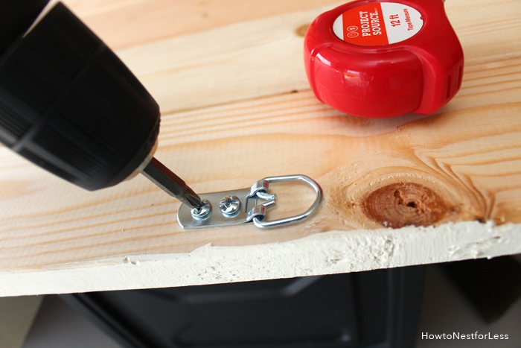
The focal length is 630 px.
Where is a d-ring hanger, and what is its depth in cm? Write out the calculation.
Location: (245, 206)
Opposite edges: (177, 217), (321, 192)
Apparent size = sqrt((321 - 177)^2 + (217 - 192)^2) = 146 px
Actual size: about 6.1 cm
Distance from the camera = focal length * actual size / apparent size = 630 * 6.1 / 146 = 26.3 cm
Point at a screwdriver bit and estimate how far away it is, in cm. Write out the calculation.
Location: (171, 183)
Opposite edges: (146, 165), (201, 206)
Apparent size = sqrt((201 - 146)^2 + (206 - 165)^2) = 69 px
Actual size: about 2.7 cm
Distance from the camera = focal length * actual size / apparent size = 630 * 2.7 / 69 = 24.7 cm
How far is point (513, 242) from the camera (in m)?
0.238
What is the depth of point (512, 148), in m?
0.254
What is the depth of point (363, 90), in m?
0.263
